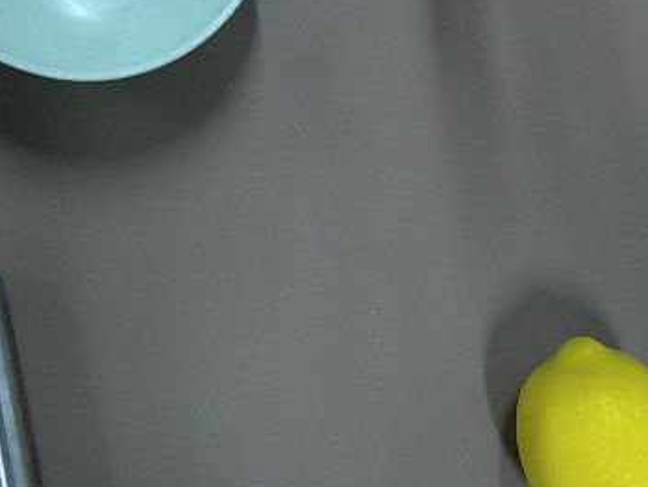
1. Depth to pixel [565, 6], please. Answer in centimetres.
around 38.2 centimeters
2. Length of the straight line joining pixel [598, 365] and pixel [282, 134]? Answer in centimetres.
around 15.6 centimeters
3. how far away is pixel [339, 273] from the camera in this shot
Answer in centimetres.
around 36.8 centimeters
